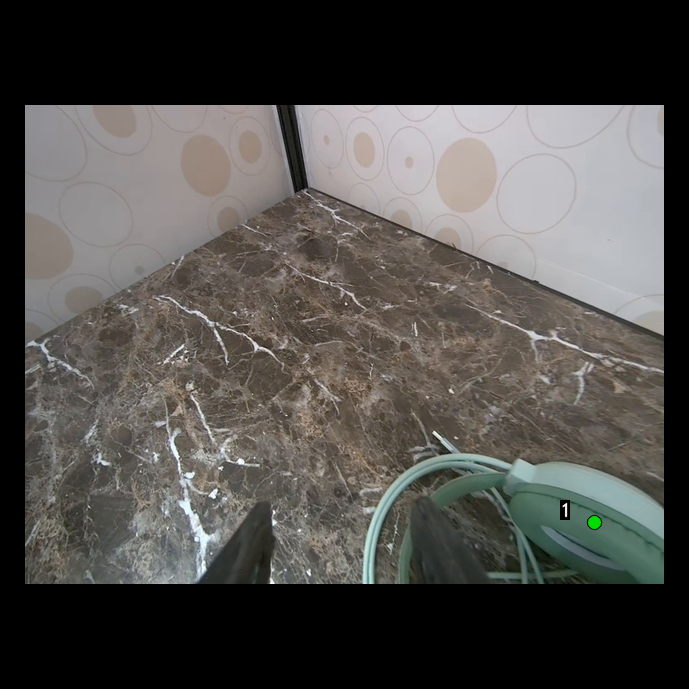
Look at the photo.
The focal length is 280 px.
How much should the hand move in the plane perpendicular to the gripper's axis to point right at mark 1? right: 6.6 inches and down: 3.5 inches
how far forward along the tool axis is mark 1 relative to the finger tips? 2.1 inches
